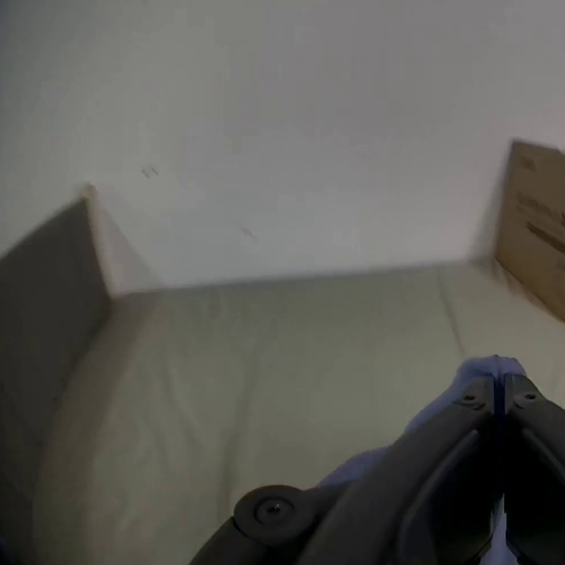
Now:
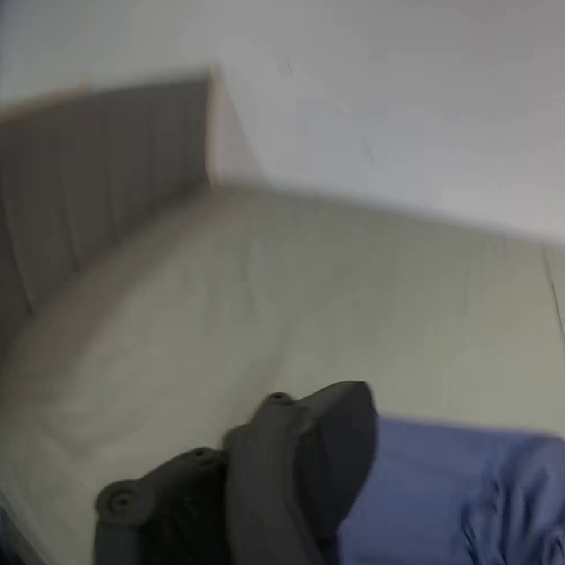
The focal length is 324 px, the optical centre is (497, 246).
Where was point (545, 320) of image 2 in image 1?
[449, 357]
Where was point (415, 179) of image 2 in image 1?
[292, 241]
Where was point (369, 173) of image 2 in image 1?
[247, 247]
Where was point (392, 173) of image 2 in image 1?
[269, 241]
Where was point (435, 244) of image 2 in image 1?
[330, 300]
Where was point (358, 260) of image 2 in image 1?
[261, 346]
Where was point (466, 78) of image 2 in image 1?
[316, 126]
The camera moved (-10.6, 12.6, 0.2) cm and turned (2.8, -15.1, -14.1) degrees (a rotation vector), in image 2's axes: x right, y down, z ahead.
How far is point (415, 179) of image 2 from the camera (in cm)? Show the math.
Same point in image 1: (292, 241)
Lens distortion: too large to triangulate
Depth by eye ≈ 103.8 cm
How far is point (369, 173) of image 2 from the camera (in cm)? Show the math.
Same point in image 1: (247, 247)
Lens distortion: too large to triangulate
Depth by eye ≈ 100.6 cm
